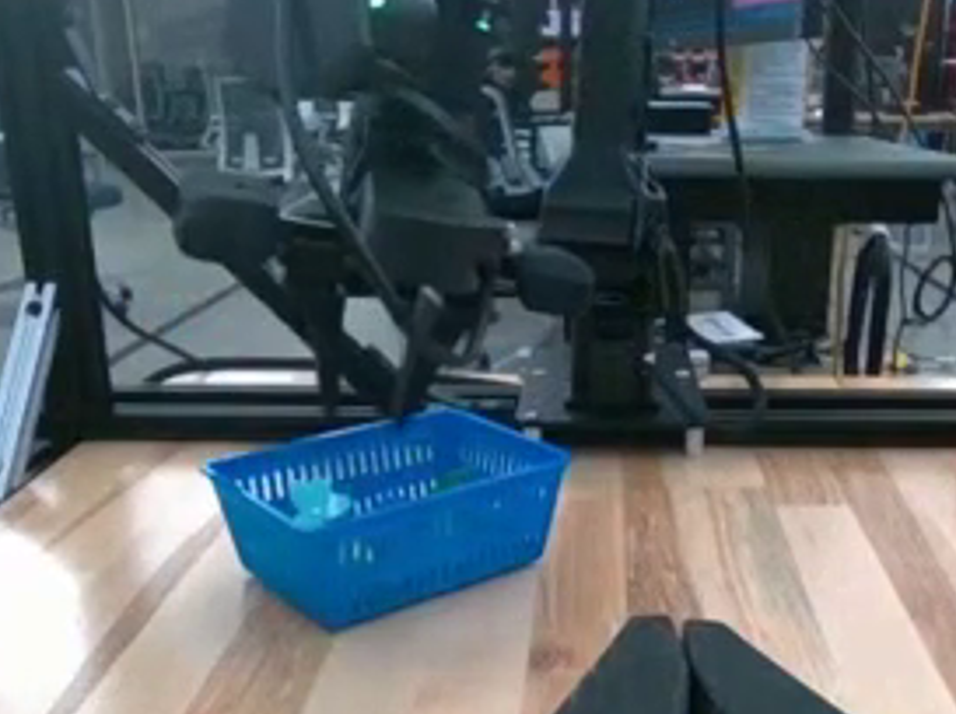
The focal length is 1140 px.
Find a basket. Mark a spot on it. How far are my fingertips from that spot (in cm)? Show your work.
Where the fingertips would meet: pixel (690, 669), depth ≈ 10.9 cm
Basket: pixel (418, 551), depth ≈ 52.2 cm
Forward = object depth − fingertip depth = 52.2 − 10.9 = 41.3 cm
Right of the fingertips ≈ -8.5 cm
Down from the fingertips ≈ 1.6 cm
Straight-line distance = √(forward² + right² + down²) = √(41.3² + (-8.5)² + 1.6²) = 42.2 cm
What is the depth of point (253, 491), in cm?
57.0
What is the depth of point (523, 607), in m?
0.537
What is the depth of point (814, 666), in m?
0.484
